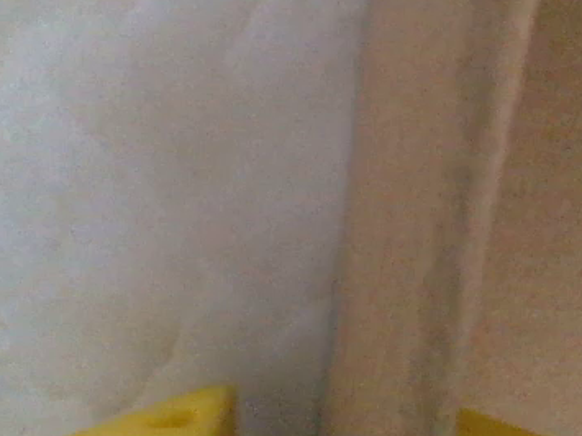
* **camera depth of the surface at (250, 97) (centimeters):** 8.5
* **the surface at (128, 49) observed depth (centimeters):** 8.2
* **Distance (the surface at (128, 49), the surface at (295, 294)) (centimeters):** 4.1
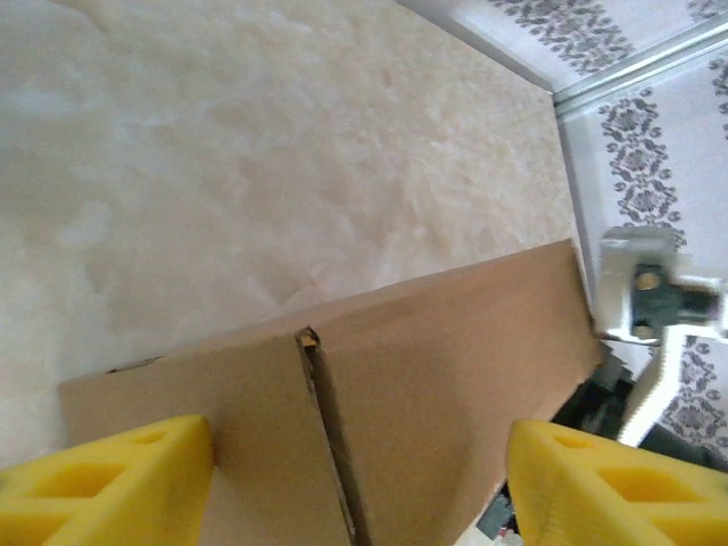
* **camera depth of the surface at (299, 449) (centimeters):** 8.1
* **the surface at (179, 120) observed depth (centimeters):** 23.5
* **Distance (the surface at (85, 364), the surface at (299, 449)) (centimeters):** 14.9
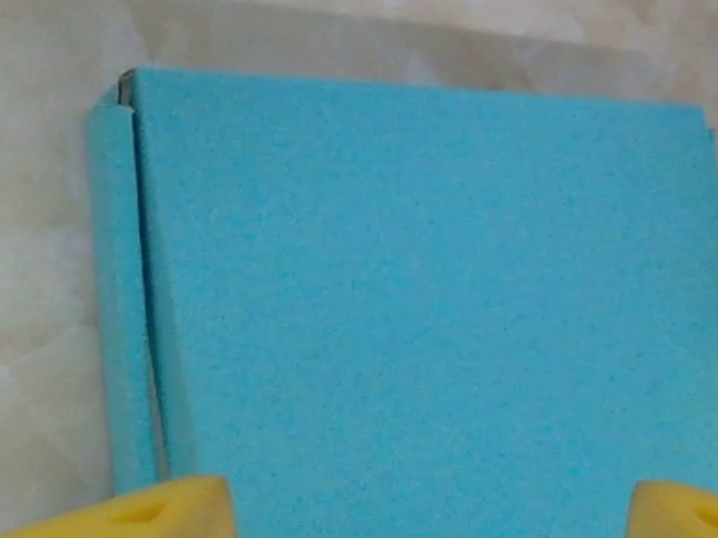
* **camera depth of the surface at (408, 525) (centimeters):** 15.9
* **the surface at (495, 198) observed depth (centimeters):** 18.7
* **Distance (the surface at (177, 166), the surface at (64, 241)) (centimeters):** 3.7
